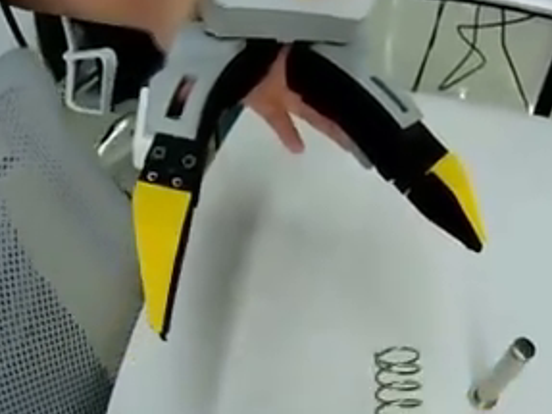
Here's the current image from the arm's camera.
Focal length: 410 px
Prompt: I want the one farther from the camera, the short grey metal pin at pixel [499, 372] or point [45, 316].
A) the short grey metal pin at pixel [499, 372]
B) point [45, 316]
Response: B

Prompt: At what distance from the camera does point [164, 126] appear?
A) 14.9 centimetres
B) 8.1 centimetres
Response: A

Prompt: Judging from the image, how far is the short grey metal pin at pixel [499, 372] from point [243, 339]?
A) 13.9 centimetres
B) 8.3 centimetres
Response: A

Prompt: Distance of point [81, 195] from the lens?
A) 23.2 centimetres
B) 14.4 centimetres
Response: A

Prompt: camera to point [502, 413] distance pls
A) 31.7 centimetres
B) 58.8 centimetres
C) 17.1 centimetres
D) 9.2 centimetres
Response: C

